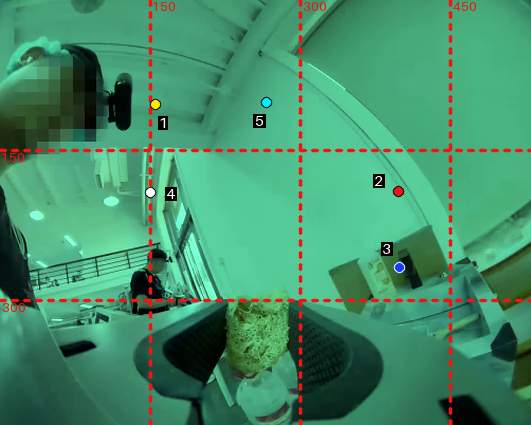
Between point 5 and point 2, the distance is 1.16 m.
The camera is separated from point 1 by 1.32 m.
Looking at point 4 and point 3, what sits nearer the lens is point 3.
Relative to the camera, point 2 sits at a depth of 0.65 m.
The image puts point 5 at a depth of 1.20 m.
